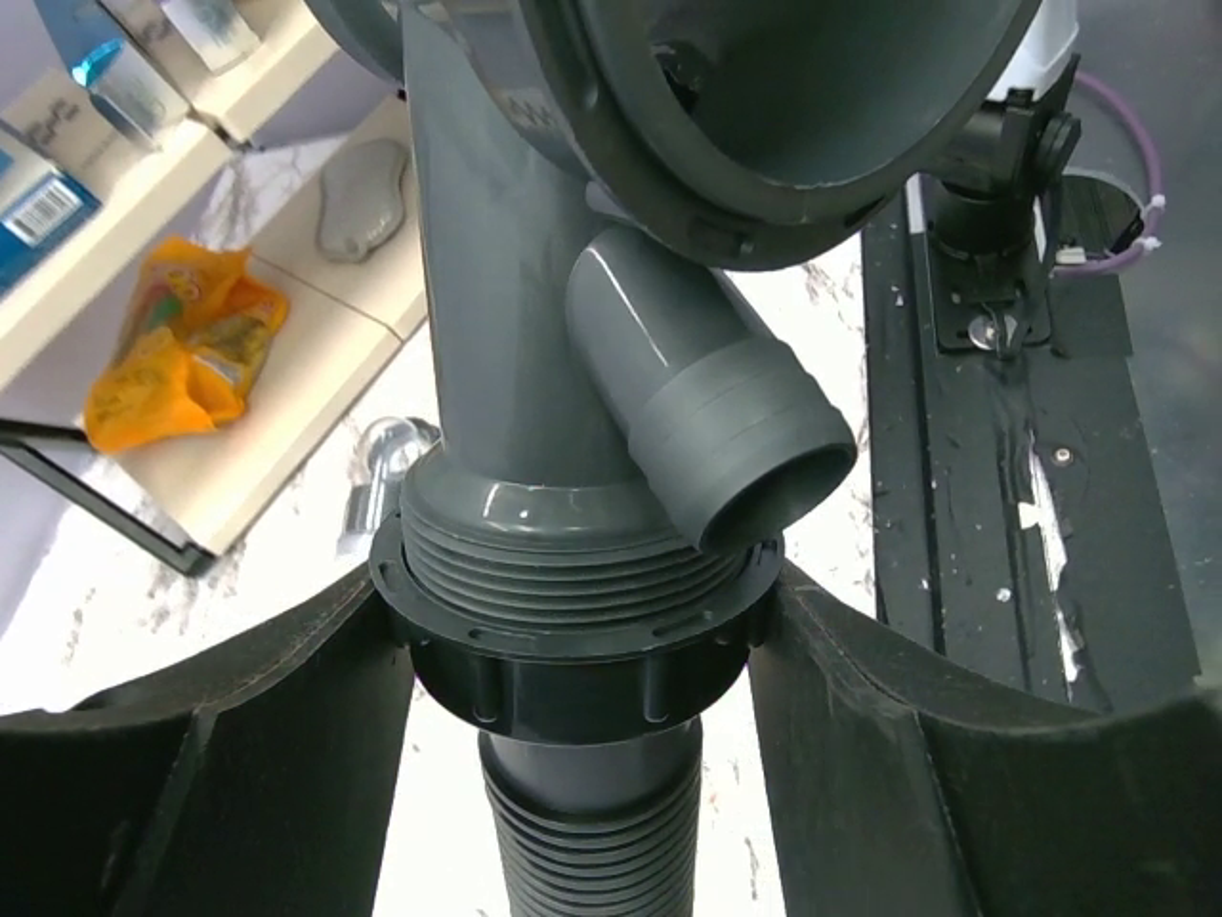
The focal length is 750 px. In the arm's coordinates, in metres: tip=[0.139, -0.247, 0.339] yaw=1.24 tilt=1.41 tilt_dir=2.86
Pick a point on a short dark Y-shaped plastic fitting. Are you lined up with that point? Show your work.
Short dark Y-shaped plastic fitting: pixel (501, 363)
Where the gripper would land if lowered straight down: (584, 561)
Gap right in the picture: about 0.009 m (measured in the arm's xy plane; from this camera angle, the point appears left of the landing spot)
Gap up in the picture: about 0.002 m
Picture right, in the arm's axes = (cos(yaw), sin(yaw)) = (cos(1.24), sin(1.24)) = (0.325, 0.946)
Picture up, in the arm's axes = (-sin(yaw), cos(yaw)) = (-0.946, 0.325)
Move = gap right * picture right + gap up * picture up = 0.009 * (0.325, 0.946) + 0.002 * (-0.946, 0.325) = (0.001, 0.009) m
New position = tip + move = (0.139, -0.247) + (0.001, 0.009) = (0.140, -0.238) m
Distance to move = sqrt(0.001^2 + 0.009^2) = 0.009 m
Lined up (within 0.02 m)? 0.009 < 0.02, so yes
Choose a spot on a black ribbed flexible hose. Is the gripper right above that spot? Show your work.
Black ribbed flexible hose: pixel (573, 841)
Where the gripper would land if lowered straight down: (584, 561)
Gap right in the picture: about -0.005 m
Gap up in the picture: about -0.049 m
Picture right, in the arm's axes = (cos(yaw), sin(yaw)) = (cos(1.24), sin(1.24)) = (0.325, 0.946)
Picture up, in the arm's axes = (-sin(yaw), cos(yaw)) = (-0.946, 0.325)
Move = gap right * picture right + gap up * picture up = -0.005 * (0.325, 0.946) + (-0.049) * (-0.946, 0.325) = (0.045, -0.021) m
New position = tip + move = (0.139, -0.247) + (0.045, -0.021) = (0.184, -0.268) m
Distance to move = sqrt(0.045^2 + (-0.021)^2) = 0.050 m
Lined up (within 0.02 m)? 0.050 >= 0.02, so no
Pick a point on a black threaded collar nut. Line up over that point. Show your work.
Black threaded collar nut: pixel (554, 640)
Where the gripper would land if lowered straight down: (584, 561)
Gap right in the picture: about 0.009 m (measured in the arm's xy plane; from this camera angle, the point appears left of the landing spot)
Gap up in the picture: about -0.029 m
Picture right, in the arm's axes = (cos(yaw), sin(yaw)) = (cos(1.24), sin(1.24)) = (0.325, 0.946)
Picture up, in the arm's axes = (-sin(yaw), cos(yaw)) = (-0.946, 0.325)
Move = gap right * picture right + gap up * picture up = 0.009 * (0.325, 0.946) + (-0.029) * (-0.946, 0.325) = (0.030, -0.001) m
New position = tip + move = (0.139, -0.247) + (0.030, -0.001) = (0.169, -0.248) m
Distance to move = sqrt(0.030^2 + (-0.001)^2) = 0.030 m
Lined up to begin with (within 0.02 m)? 0.030 >= 0.02, so no
